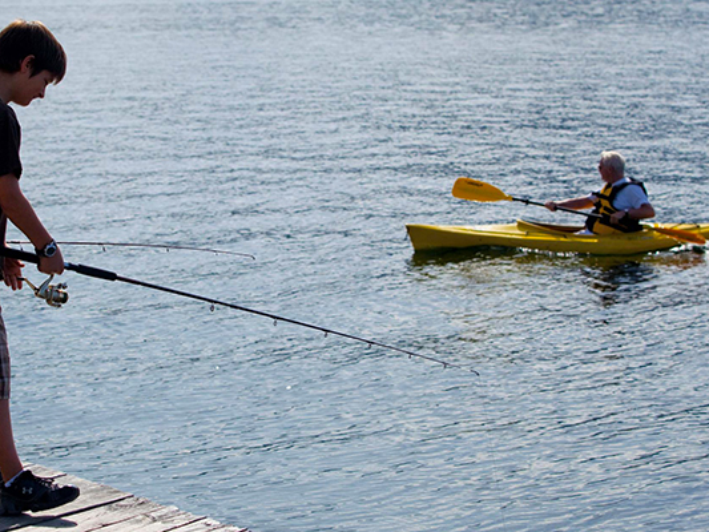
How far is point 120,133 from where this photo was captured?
955 inches

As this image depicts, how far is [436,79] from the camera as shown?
112ft

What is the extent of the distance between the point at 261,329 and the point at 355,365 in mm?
1511

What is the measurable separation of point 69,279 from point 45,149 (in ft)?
32.5

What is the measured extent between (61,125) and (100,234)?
36.8ft

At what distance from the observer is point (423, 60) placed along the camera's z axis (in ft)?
131

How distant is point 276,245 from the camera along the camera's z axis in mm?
14967

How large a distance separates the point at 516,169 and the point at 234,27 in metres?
38.7

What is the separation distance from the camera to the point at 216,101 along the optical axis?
2949cm

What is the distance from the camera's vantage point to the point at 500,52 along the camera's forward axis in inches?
1645

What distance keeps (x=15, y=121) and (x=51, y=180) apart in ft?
52.1

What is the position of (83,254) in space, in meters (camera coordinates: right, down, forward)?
(-3.52, -0.15, 14.99)

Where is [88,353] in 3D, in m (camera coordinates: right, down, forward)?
(-2.48, 0.81, 10.76)

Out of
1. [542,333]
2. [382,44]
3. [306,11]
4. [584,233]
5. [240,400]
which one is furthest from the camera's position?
[306,11]

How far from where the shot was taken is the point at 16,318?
11.9m

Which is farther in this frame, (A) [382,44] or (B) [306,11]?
(B) [306,11]

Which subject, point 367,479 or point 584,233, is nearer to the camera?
point 367,479

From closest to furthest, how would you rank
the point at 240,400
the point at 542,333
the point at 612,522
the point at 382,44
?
the point at 612,522
the point at 240,400
the point at 542,333
the point at 382,44

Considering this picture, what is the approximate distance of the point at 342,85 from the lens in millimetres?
33233

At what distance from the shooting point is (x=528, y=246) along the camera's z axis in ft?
47.7

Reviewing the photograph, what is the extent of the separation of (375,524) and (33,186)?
13.0 meters

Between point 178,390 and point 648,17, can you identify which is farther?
point 648,17

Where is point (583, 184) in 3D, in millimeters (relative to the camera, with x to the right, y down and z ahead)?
(3699, -1328, 19337)
